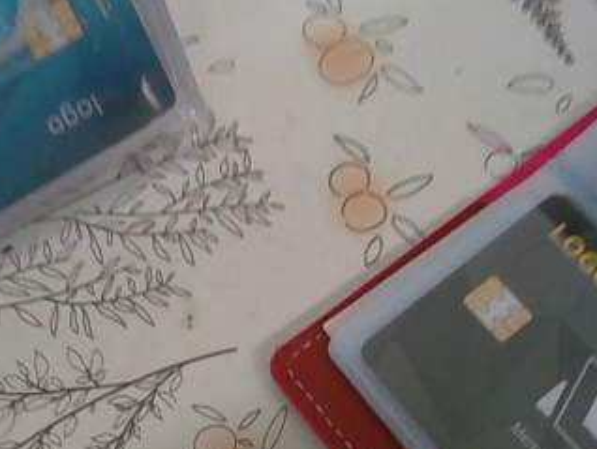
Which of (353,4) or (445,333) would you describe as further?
(353,4)

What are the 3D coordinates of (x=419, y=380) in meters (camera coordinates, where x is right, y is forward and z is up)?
(0.022, 0.141, -0.029)

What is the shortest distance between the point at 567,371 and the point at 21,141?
11.5 cm

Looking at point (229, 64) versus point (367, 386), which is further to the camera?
point (229, 64)

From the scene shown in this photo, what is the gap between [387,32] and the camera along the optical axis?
0.590ft

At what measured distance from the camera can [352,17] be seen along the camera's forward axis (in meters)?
0.181

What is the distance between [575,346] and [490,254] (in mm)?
23

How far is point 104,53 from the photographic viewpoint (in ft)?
0.484

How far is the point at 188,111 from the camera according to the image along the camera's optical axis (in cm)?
16.2

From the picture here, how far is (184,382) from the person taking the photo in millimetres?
149

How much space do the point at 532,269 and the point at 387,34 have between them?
0.213ft

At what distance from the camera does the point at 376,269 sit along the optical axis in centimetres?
15.9

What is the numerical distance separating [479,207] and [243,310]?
2.17 inches

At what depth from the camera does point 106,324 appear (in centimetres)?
15.2

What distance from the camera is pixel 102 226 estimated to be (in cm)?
16.1

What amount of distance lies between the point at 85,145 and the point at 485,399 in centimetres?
9.4

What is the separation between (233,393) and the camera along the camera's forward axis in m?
0.148

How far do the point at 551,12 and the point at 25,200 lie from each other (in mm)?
126

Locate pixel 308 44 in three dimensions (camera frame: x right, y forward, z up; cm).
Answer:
(0.2, 17.8, 4.2)

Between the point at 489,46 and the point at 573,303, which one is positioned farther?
the point at 489,46

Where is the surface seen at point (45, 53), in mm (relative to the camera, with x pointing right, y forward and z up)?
(-49, 142, 33)
